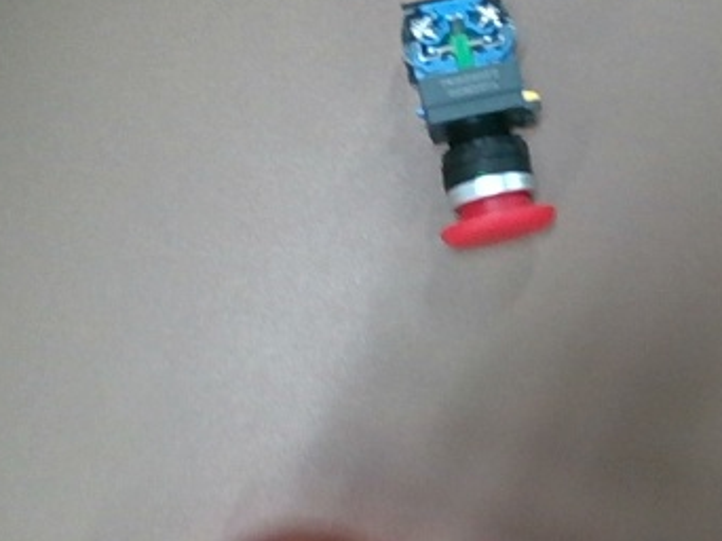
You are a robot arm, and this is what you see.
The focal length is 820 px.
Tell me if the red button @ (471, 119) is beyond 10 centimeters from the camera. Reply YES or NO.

YES.

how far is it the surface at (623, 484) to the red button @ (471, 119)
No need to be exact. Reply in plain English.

The segment joining the surface at (623, 484) and the red button @ (471, 119) has a length of 14 centimeters.

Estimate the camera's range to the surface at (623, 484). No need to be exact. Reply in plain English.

As far as I can tell, the surface at (623, 484) is 28 centimeters from the camera.

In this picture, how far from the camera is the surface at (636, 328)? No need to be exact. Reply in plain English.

From the lens, the surface at (636, 328) is about 28 centimeters away.

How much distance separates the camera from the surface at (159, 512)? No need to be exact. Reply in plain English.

The surface at (159, 512) has a depth from the camera of 29 centimeters.

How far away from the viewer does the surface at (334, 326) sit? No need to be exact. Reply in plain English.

The surface at (334, 326) appears at a camera distance of 29 centimeters.

